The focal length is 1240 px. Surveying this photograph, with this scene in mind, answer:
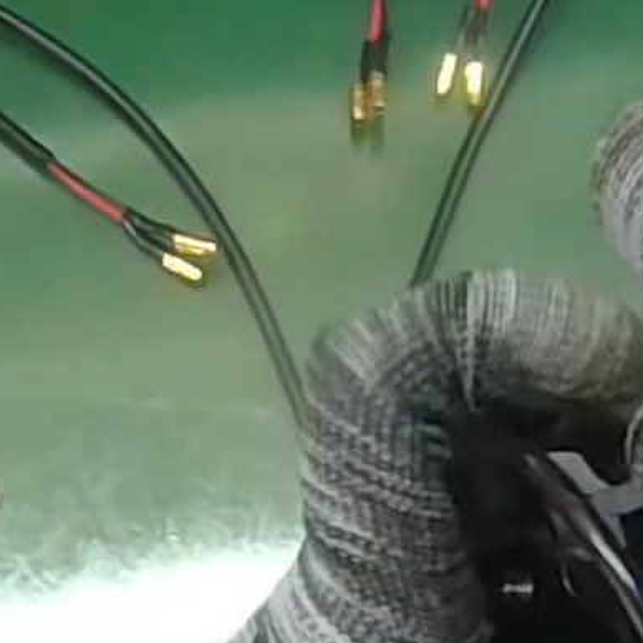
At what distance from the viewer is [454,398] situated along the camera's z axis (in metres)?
0.166

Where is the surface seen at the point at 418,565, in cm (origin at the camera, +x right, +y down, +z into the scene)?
(1.3, 3.3, 16.4)

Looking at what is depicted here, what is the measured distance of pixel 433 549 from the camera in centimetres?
16.5

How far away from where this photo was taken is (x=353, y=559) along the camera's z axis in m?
0.165

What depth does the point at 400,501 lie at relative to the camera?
0.163 meters

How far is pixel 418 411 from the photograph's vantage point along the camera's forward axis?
0.538 ft

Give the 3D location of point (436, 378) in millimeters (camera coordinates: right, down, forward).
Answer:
(15, 8, 165)

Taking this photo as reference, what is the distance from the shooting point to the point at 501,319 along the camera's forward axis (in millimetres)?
165

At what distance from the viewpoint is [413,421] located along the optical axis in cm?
16.4

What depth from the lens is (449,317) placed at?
6.48 inches

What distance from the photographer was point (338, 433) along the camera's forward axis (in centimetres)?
16.5
